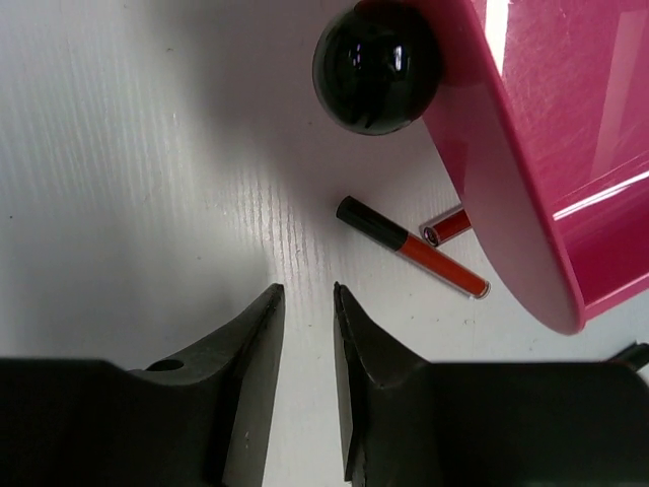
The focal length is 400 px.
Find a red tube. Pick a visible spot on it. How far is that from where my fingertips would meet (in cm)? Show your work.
Where the fingertips would meet: at (307, 293), depth ≈ 14.9 cm
Red tube: at (446, 225), depth ≈ 22.7 cm
Forward = object depth − fingertip depth = 22.7 − 14.9 = 7.8 cm
Right of the fingertips ≈ 7.6 cm
Down from the fingertips ≈ -3.0 cm
Distance = √(forward² + right² + down²) = √(7.8² + 7.6² + (-3.0)²) = 11.3 cm
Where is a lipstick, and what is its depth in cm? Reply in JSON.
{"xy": [411, 247], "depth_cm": 21.8}
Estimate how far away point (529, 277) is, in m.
0.113
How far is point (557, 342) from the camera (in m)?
0.273
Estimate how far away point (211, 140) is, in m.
0.188
